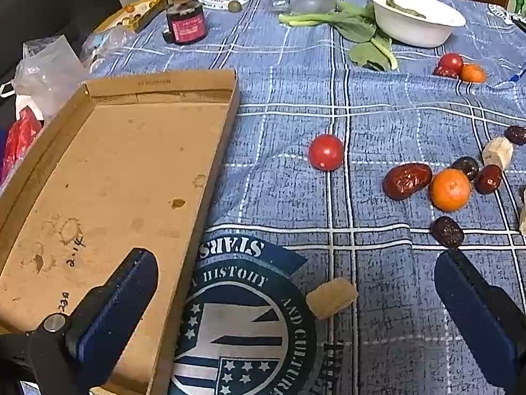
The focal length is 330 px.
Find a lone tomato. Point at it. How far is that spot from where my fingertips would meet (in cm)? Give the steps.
Where the fingertips would meet: at (296, 239), depth ≈ 13.1 cm
Lone tomato: at (326, 151), depth ≈ 26.7 cm
Ahead = object depth - fingertip depth = 26.7 - 13.1 = 13.6 cm
Right of the fingertips ≈ 2.4 cm
Down from the fingertips ≈ -3.7 cm
Distance = √(ahead² + right² + down²) = √(13.6² + 2.4² + (-3.7)²) = 14.3 cm
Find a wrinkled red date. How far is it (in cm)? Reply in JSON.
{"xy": [407, 181], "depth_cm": 24.1}
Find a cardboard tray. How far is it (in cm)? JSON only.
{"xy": [112, 179], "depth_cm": 27.2}
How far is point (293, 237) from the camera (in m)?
0.236
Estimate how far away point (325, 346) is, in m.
0.179
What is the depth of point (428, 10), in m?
0.462
